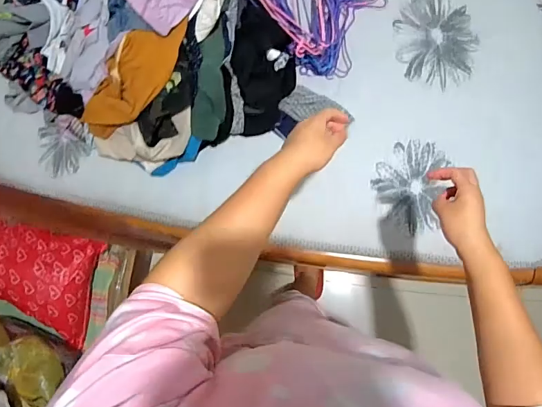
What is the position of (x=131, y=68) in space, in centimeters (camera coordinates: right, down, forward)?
(-29.4, -27.7, 82.5)

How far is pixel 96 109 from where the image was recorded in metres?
0.984

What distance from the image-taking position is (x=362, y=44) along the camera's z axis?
1.039 m

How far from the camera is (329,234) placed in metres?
0.954

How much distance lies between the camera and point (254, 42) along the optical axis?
922mm

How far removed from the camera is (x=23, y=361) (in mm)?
1127

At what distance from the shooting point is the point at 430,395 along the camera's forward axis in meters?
0.319

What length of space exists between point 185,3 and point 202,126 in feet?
0.913

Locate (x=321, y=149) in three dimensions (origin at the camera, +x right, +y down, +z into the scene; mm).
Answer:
(65, -68, 538)

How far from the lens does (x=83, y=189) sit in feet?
3.522

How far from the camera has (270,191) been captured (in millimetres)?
494

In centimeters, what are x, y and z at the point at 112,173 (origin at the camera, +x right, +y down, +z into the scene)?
(-40.8, -7.0, 104.4)

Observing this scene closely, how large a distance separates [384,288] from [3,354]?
51.31 inches

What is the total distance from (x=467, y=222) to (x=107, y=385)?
0.435m

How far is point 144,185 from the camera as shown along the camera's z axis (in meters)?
1.045
